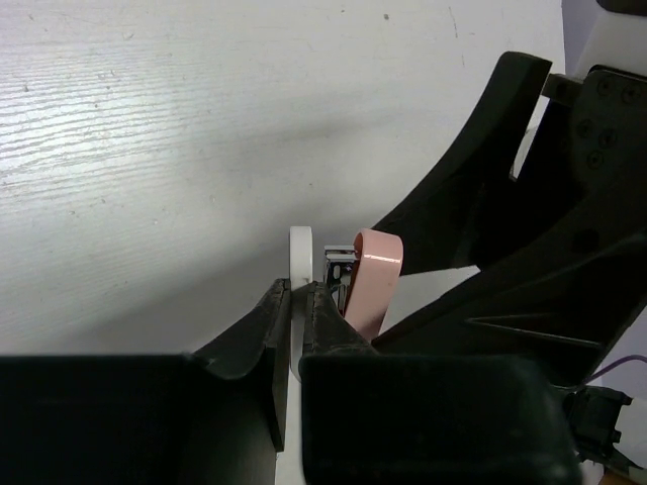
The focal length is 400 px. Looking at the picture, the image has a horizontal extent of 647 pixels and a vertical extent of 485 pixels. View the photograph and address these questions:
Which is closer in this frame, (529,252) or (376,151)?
(529,252)

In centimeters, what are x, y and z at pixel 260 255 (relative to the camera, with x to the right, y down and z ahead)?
(-4.5, 0.7, 32.3)

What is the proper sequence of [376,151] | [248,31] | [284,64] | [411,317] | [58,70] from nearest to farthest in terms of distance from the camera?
[411,317]
[58,70]
[248,31]
[284,64]
[376,151]

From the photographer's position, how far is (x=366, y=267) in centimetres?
14.5

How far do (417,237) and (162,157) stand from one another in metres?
0.186

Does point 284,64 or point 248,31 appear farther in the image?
point 284,64

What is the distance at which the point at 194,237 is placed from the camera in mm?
290

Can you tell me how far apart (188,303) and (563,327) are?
0.237m

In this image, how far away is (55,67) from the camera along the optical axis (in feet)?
0.762

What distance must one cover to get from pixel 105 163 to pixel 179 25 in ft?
0.357

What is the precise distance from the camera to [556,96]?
159mm

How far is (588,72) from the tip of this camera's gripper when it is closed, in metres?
0.138

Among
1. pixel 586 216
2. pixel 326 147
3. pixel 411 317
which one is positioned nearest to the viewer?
pixel 586 216

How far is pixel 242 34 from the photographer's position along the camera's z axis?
299 millimetres

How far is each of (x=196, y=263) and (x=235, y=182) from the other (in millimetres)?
68

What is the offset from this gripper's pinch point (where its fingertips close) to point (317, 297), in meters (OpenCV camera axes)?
(0.006, -0.001, -0.027)

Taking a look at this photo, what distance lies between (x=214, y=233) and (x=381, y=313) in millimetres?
180

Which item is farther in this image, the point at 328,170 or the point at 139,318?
the point at 328,170

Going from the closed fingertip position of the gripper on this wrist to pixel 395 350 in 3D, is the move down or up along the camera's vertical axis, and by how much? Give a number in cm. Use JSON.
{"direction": "down", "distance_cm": 2.0}

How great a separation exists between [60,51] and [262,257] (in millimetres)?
189

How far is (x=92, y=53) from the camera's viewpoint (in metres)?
0.243

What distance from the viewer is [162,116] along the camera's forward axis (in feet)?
0.885

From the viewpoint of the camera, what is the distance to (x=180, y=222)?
0.283 m

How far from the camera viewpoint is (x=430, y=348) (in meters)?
0.142

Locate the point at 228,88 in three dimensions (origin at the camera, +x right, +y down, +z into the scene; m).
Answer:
(-0.065, -0.118, 0.296)

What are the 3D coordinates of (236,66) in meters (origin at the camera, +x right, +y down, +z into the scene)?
(-0.060, -0.136, 0.298)

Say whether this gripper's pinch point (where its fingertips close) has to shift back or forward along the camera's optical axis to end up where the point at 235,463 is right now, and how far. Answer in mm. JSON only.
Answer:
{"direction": "back", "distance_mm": 87}
